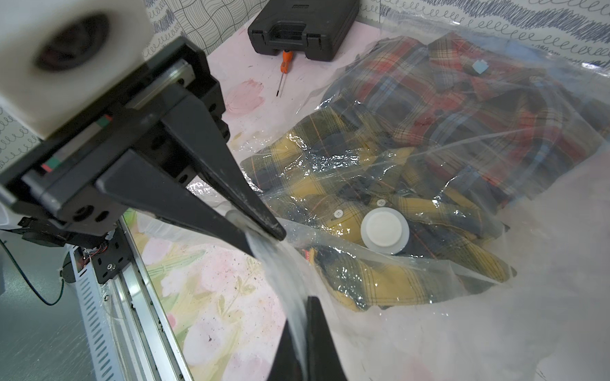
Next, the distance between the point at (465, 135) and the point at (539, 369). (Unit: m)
roughly 0.264 m
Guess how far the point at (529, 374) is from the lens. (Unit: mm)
roughly 261 mm
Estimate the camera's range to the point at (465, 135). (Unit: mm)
roughly 325 mm
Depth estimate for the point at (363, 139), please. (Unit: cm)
roughly 36.9 cm
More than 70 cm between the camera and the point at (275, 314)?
no
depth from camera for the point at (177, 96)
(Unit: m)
roughly 0.106 m
